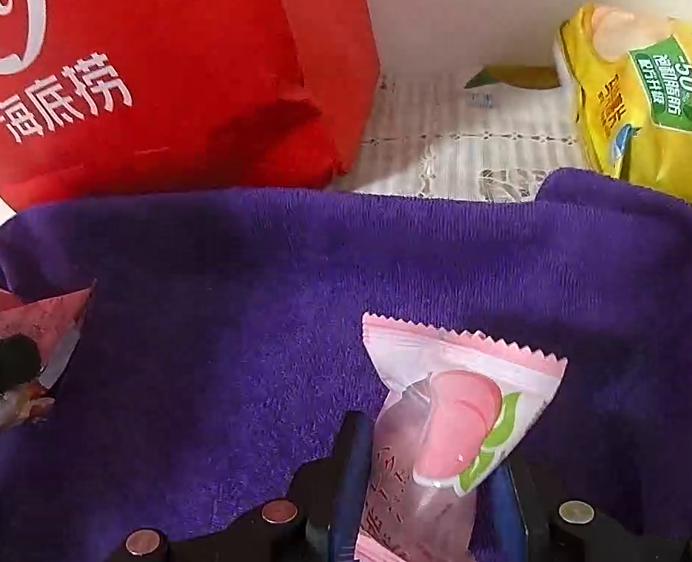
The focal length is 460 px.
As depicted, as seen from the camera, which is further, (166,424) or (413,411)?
(166,424)

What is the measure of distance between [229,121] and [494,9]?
16.2cm

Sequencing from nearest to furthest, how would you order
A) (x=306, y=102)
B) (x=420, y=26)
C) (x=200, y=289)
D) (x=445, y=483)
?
(x=445, y=483)
(x=306, y=102)
(x=200, y=289)
(x=420, y=26)

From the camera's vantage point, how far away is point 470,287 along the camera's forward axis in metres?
0.14

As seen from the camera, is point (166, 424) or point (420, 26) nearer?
point (166, 424)

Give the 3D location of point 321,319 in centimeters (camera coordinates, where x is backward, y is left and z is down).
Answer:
(-16.0, 0.9, 1.3)

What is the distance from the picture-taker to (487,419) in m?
0.09

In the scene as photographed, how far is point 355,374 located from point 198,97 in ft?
0.37

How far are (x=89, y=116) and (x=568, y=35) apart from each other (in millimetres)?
219

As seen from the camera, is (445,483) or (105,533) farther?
(105,533)

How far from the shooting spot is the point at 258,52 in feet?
0.44

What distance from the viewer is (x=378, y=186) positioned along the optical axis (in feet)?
0.67

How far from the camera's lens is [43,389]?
164 millimetres

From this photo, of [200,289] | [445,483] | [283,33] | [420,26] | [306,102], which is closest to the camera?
[445,483]

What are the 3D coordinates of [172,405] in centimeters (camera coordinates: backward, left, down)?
(-16.5, 6.9, 4.7)

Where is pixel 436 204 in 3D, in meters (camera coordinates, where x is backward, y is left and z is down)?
(-0.144, -0.029, -0.025)

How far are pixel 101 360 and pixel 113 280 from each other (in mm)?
38

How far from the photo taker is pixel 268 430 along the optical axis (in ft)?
0.49

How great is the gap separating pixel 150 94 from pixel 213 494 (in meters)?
0.14

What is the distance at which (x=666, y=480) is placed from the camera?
0.302 ft

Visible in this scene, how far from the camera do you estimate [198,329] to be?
6.95 inches

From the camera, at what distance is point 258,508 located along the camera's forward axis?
0.264 ft

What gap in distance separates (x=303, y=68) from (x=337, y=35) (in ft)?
0.14
